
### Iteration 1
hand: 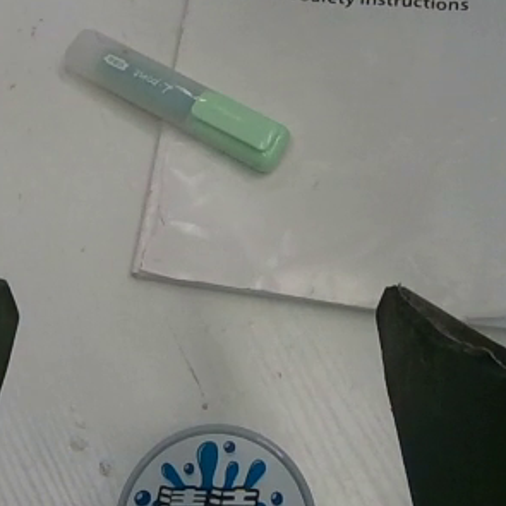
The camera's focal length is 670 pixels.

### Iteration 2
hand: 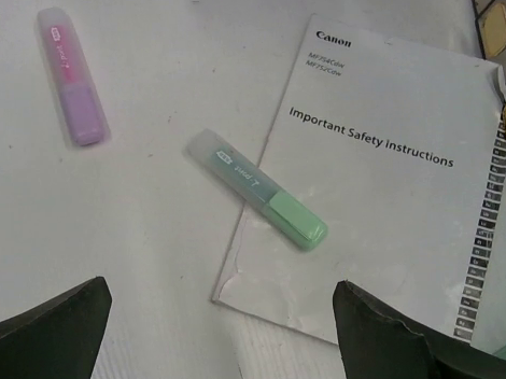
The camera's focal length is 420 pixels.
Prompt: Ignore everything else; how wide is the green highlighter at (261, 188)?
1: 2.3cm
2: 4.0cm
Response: 1

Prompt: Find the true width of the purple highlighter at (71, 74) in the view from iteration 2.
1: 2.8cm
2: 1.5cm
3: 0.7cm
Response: 1

